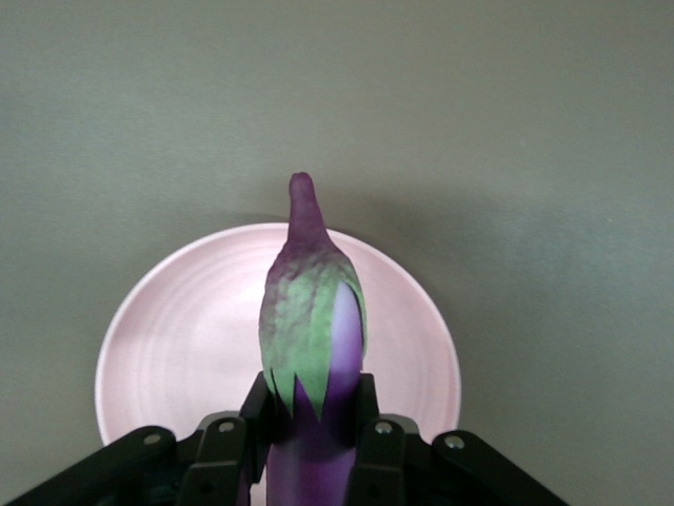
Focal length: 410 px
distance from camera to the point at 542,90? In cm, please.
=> 23.1 cm, roughly.
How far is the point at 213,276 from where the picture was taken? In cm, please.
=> 22.2 cm.
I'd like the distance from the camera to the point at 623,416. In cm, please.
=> I'd estimate 26.2 cm.
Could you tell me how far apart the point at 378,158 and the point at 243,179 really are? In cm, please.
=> About 7.7 cm, straight-line.
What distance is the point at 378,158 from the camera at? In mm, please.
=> The camera is 231 mm from the point at 378,158.
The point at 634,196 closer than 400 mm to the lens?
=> yes
